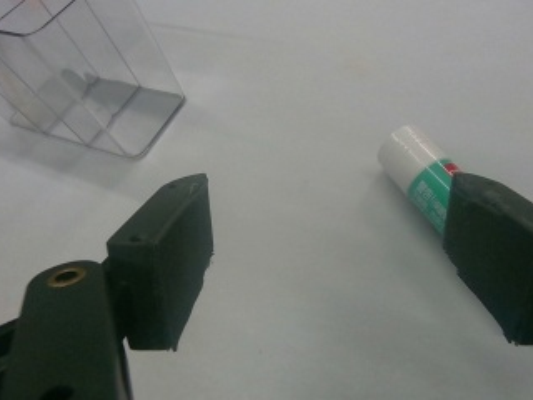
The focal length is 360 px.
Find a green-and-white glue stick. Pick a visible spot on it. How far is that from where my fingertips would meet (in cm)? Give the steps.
Where the fingertips would meet: at (331, 221), depth ≈ 11.2 cm
Green-and-white glue stick: at (418, 167), depth ≈ 16.2 cm
Ahead = object depth - fingertip depth = 16.2 - 11.2 = 5.0 cm
Right of the fingertips ≈ 4.3 cm
Down from the fingertips ≈ -2.1 cm
Total distance = √(ahead² + right² + down²) = √(5.0² + 4.3² + (-2.1)²) = 6.9 cm
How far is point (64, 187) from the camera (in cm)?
21.9
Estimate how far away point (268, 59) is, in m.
0.258
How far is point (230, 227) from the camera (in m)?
0.187
